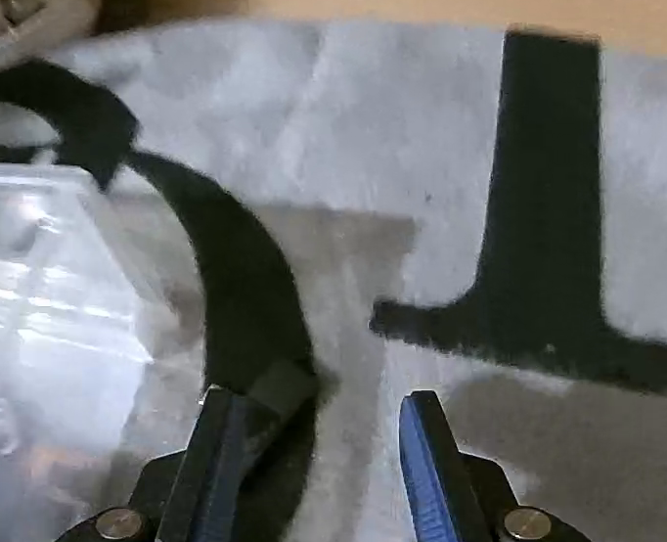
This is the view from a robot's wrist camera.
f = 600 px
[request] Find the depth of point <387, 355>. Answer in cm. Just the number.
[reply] 18.2
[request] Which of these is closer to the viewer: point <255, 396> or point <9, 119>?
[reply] point <255, 396>
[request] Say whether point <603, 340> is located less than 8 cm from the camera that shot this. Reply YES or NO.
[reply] NO
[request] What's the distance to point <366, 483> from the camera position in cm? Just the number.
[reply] 16.3
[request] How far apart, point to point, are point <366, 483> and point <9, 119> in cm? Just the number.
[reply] 23.8
